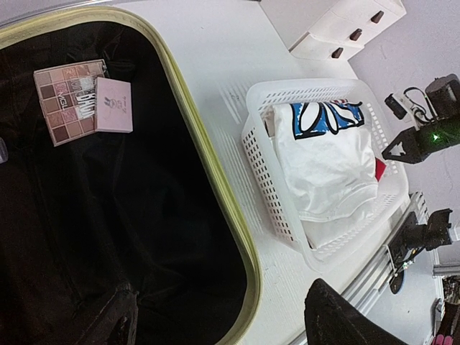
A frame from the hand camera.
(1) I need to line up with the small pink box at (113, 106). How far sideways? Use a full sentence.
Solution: The off-center distance of the small pink box from the gripper centerline is 0.142 m left.
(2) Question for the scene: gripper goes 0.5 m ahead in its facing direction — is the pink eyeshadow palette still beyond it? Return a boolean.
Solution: false
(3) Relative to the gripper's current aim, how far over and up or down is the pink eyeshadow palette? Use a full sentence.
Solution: Centering the claw on the pink eyeshadow palette means moving it 0.193 m left and 0.054 m up.
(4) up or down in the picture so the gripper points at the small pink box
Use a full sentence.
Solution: For pointing at the small pink box, the required shift in the wrist image is up.
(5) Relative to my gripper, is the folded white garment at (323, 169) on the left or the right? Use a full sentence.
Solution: Aligning the TCP with the folded white garment requires a shift to the right.
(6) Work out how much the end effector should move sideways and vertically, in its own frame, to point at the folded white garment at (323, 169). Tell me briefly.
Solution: Shift 0.163 m right and 0.075 m down.
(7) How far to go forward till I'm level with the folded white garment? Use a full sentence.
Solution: The approach-axis offset between the TCP and the folded white garment is 0.279 m.
